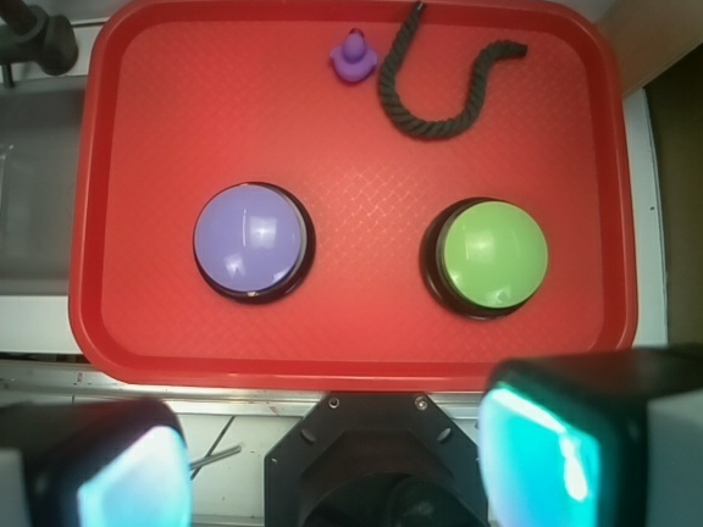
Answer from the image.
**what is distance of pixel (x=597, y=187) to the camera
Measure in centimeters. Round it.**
Approximately 31 centimeters

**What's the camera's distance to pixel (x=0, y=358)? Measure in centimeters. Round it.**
Approximately 28 centimeters

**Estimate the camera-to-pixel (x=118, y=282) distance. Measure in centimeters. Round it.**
Approximately 29 centimeters

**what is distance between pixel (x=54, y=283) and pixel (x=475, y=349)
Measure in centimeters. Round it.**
Approximately 32 centimeters

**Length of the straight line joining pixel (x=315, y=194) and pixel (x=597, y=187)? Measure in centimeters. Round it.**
Approximately 22 centimeters

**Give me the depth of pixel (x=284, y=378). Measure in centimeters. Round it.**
Approximately 27 centimeters

